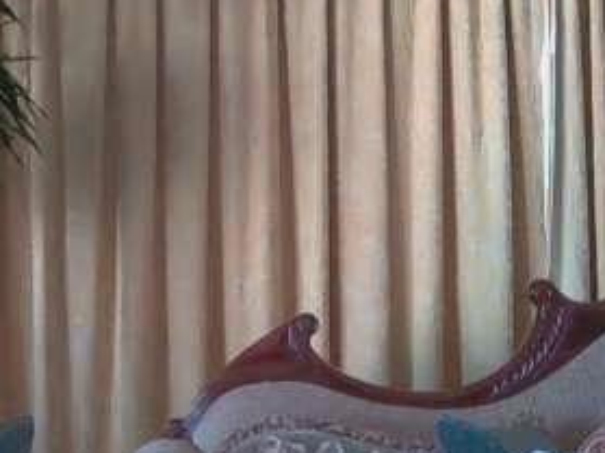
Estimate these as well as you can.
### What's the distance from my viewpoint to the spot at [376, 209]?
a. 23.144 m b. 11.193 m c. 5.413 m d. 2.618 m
d. 2.618 m

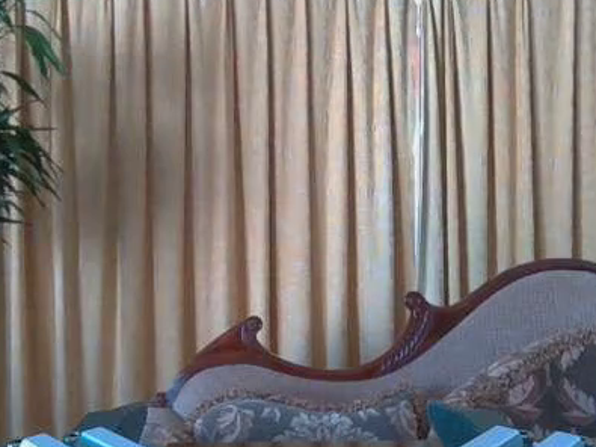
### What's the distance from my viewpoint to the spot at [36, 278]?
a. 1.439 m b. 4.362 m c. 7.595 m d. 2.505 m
d. 2.505 m

